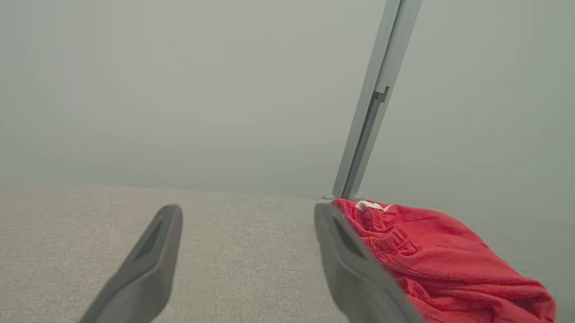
### Of point (469, 243) and point (548, 197), which lies nearer to the camera?
point (469, 243)

### For the log: distance between point (90, 80) and point (32, 3)? Use millimeters.
142 mm

### Is point (306, 18) or point (381, 303) the nearer one?
point (381, 303)

### Which is the more distant of point (38, 172) and point (32, 3)?
point (38, 172)

### I want to know how far point (90, 80) is from the camera. Use millimeters.
582 mm

### How far are point (306, 18) and point (469, 243) from each other? Use millimeters.
481 mm

